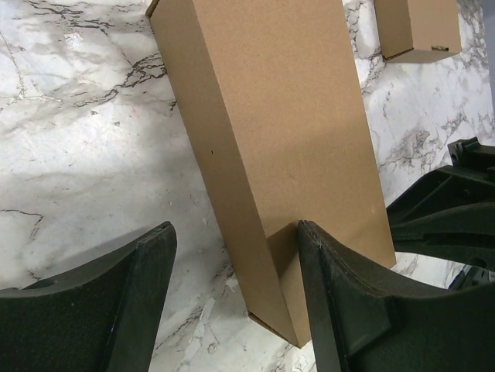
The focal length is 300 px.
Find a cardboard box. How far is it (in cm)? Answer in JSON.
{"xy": [261, 70], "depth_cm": 13.6}
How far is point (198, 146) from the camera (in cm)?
16.4
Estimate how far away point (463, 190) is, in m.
0.20
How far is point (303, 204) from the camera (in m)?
0.15
